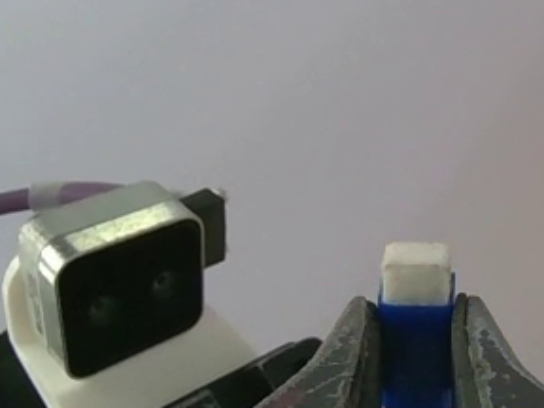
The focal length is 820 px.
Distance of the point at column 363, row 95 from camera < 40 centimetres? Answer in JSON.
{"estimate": false}

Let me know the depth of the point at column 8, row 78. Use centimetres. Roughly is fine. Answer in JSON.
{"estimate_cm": 78}

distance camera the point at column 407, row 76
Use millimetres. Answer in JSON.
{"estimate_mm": 807}

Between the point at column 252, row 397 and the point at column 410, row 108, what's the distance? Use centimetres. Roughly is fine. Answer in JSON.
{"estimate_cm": 61}

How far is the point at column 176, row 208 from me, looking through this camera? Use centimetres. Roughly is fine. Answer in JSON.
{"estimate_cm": 23}

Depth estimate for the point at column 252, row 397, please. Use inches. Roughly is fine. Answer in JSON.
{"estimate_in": 9}

